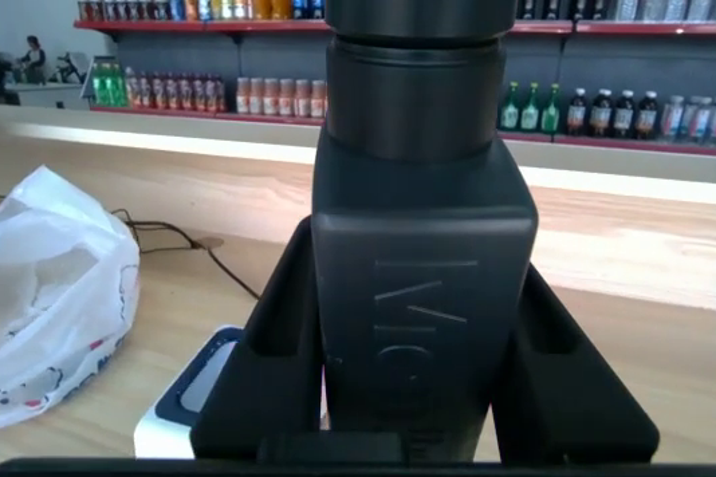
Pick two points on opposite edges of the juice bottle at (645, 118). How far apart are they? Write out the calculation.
True size ≈ 17.0 cm
Edges: (643, 139), (649, 92)
Size in the image = √((649 − 643)² + (139 − 92)²) = 47 px
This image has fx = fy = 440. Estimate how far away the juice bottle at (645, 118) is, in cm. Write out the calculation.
Distance from the camera = focal length × true size / size in the image = 440 × 17.0 / 47 = 159.1 cm
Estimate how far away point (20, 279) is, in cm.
50.2
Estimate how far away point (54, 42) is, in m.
3.262
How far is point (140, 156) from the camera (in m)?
0.650
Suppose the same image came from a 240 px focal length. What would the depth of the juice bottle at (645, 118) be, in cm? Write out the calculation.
Distance from the camera = focal length × true size / size in the image = 240 × 17.0 / 47 = 86.8 cm
